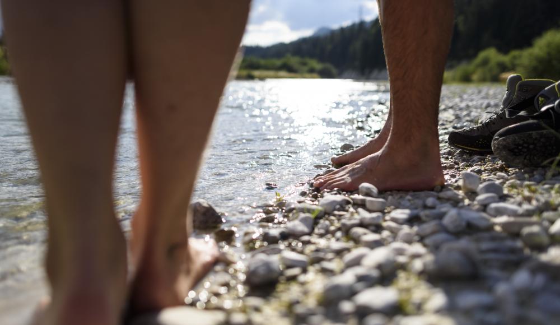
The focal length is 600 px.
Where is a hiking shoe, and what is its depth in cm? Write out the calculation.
Pixel: (505, 114)
Opposite edges: (458, 148), (551, 80)
Size in pixels = √((551 − 458)² + (148 − 80)²) = 115 px
Physical size ≈ 22.6 cm
Depth = focal length × physical size ÷ size in pixels = 600 × 22.6 ÷ 115 = 117.9 cm
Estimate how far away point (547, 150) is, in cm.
97.0
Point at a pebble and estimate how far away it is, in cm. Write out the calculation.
Pixel: (377, 300)
Opposite edges: (355, 303), (398, 298)
Size in pixels = √((398 − 355)² + (303 − 298)²) = 43 px
Physical size ≈ 4.6 cm
Depth = focal length × physical size ÷ size in pixels = 600 × 4.6 ÷ 43 = 64.2 cm
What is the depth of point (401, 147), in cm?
97.7
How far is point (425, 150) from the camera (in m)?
0.964
